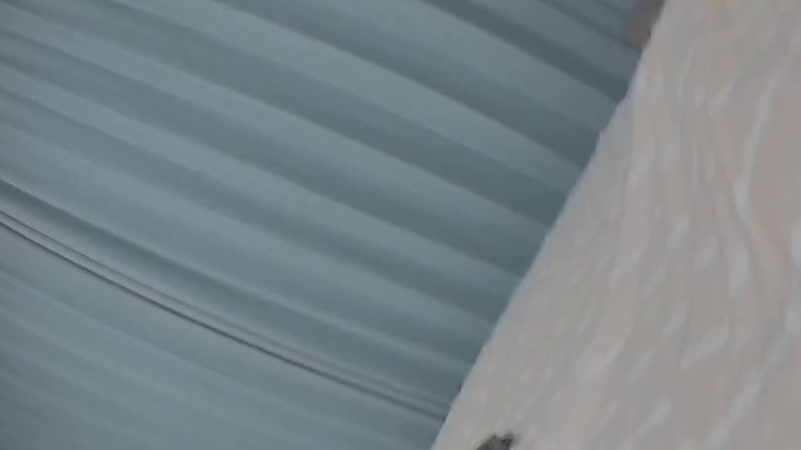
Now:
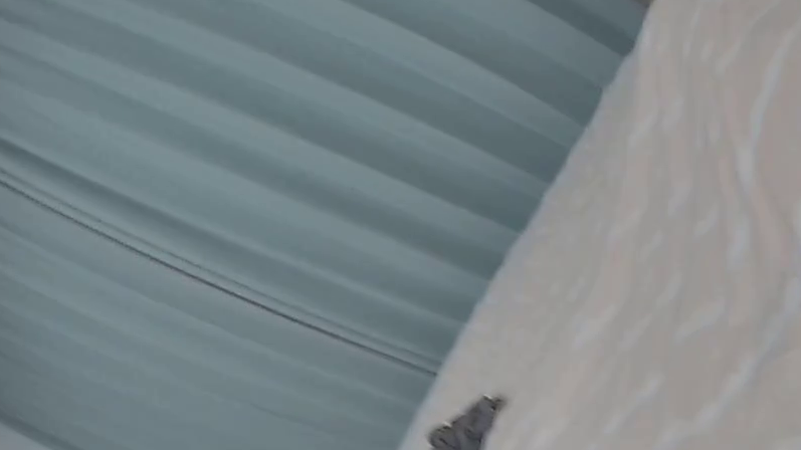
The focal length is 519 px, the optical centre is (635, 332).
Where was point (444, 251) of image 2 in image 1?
[448, 295]
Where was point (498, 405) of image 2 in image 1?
[510, 442]
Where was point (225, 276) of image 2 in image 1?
[231, 325]
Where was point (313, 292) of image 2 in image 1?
[318, 339]
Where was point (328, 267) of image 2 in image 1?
[332, 314]
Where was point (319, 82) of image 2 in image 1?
[321, 133]
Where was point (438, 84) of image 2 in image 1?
[437, 132]
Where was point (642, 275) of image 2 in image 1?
[648, 308]
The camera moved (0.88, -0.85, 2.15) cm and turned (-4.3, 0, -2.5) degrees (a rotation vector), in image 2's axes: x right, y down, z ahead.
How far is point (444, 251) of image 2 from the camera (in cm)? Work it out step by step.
In image 1: (448, 295)
Lens distortion: small
With the camera's turn undone = (448, 295) rotated by (4.3, 0, 2.5) degrees = (449, 247)
Shift in x = 449 - 444 = 5 px, too small to triangulate
Estimated depth ≈ 156.7 cm
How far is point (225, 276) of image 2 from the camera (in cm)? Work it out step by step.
In image 1: (231, 325)
Lens distortion: too large to triangulate
Estimated depth ≈ 145.3 cm
